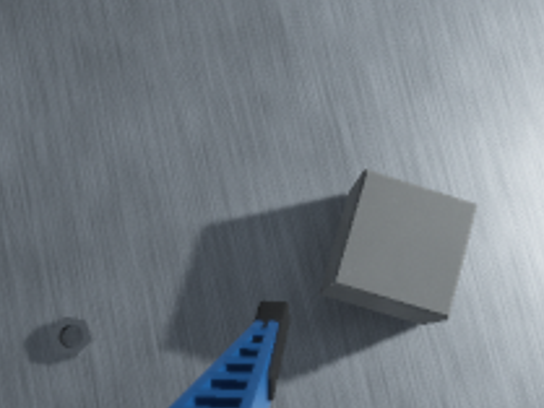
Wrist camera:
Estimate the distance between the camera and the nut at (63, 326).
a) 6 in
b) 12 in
b
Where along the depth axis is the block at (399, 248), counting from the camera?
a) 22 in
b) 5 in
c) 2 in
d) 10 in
d
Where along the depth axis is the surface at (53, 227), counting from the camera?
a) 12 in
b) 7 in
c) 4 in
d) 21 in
a
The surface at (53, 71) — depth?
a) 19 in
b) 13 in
b
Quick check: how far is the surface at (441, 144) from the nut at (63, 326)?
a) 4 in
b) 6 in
b
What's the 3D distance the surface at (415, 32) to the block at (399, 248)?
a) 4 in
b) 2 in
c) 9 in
a
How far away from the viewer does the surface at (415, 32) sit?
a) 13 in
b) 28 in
a
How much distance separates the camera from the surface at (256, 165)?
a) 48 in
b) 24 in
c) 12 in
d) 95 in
c
